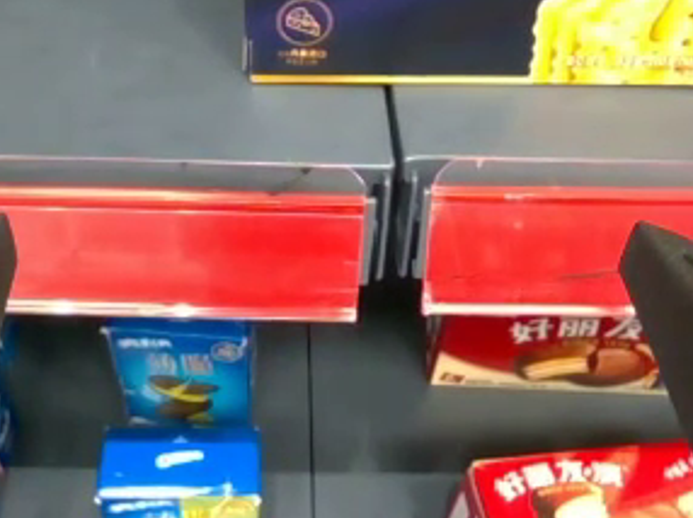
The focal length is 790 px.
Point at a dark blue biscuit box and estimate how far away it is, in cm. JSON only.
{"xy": [182, 357], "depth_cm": 54.0}
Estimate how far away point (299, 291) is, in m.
0.240
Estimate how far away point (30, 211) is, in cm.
23.1
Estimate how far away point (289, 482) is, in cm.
58.0
